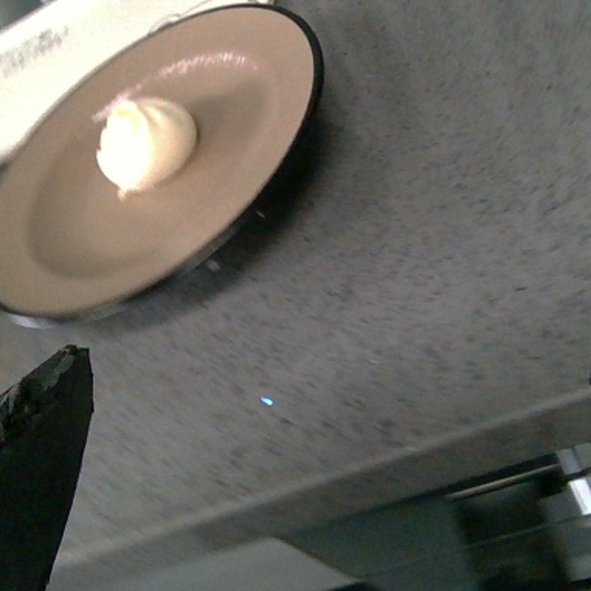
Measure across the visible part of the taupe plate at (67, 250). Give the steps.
True size ≈ 21.4 cm
Opposite edges: (3, 309), (295, 17)
Apparent size = √((295 − 3)² + (309 − 17)²) = 413 px
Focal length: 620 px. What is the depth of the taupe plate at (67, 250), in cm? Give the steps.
Distance = focal length × true size / apparent size = 620 × 21.4 / 413 = 32.1 cm
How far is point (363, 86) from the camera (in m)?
0.356
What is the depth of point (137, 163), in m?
0.333
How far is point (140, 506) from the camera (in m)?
0.252
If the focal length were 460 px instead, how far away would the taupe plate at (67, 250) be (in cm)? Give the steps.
Distance = focal length × true size / apparent size = 460 × 21.4 / 413 = 23.8 cm
